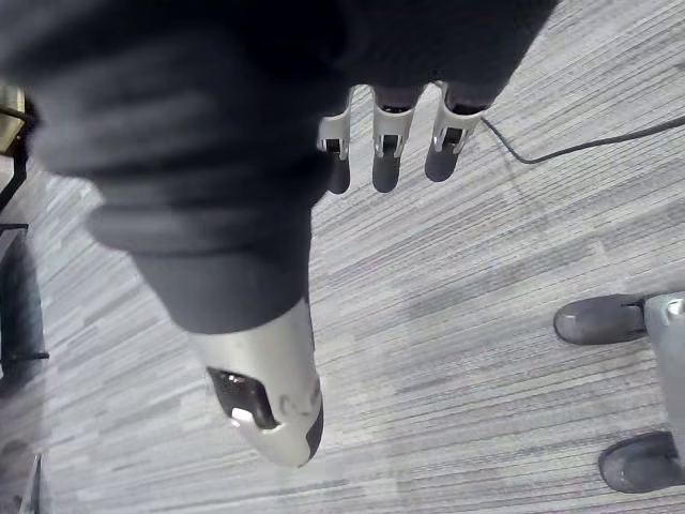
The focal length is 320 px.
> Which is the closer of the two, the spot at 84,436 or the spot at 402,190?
the spot at 402,190
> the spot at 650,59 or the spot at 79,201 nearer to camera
the spot at 650,59
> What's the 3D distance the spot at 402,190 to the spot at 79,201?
1324 millimeters
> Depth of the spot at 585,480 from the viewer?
438 millimeters
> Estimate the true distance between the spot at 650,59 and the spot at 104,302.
1493 millimeters
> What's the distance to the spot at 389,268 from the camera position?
613 millimeters
